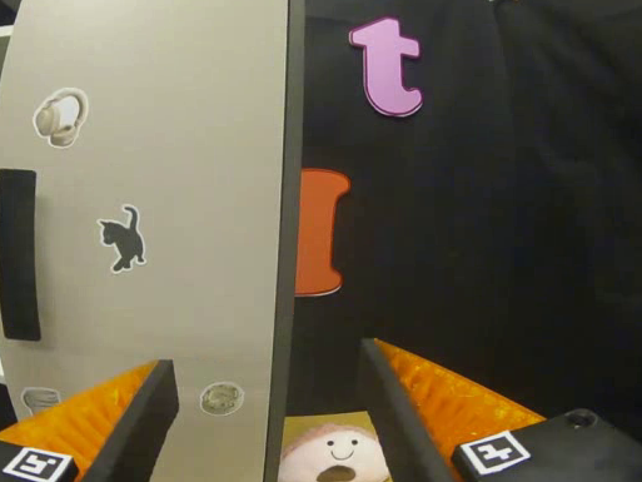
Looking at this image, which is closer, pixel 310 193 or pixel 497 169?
pixel 310 193

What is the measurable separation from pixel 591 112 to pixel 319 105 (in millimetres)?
692

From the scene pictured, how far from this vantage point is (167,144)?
32.6 centimetres

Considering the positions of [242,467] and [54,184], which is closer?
[54,184]

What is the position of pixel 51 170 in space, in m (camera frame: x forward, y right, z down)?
(0.301, -0.246, -0.067)

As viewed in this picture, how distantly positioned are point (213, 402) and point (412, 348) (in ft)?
2.223

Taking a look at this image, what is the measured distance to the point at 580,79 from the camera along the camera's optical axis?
0.788 meters

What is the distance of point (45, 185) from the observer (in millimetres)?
301

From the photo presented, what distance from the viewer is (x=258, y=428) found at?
0.389m

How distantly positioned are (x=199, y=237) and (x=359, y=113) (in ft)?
2.096

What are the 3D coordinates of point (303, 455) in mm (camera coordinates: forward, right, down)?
(602, -12, 424)

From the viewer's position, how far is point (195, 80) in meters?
0.323

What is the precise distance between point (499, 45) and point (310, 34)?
0.565m

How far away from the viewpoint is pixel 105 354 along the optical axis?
0.337 m

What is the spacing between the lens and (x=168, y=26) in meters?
0.307

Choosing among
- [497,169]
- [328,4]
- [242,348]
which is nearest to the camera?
[242,348]

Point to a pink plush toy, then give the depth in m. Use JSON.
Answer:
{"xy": [336, 458], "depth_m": 0.598}

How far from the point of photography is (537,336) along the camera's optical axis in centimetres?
92.4
